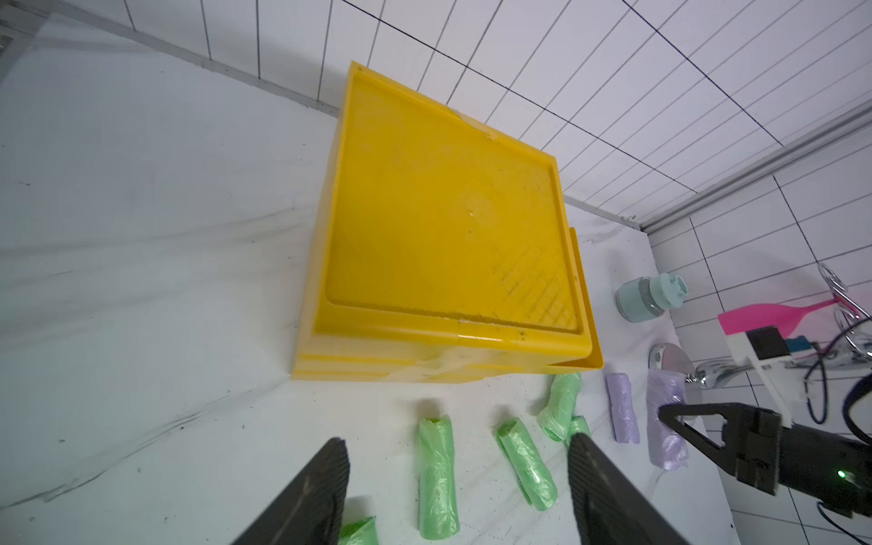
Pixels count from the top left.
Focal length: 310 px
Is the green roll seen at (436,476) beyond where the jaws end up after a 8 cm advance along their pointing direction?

yes

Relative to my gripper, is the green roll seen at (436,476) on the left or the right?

left

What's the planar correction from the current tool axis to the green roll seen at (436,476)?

left by 1.5 cm / down by 24.4 cm

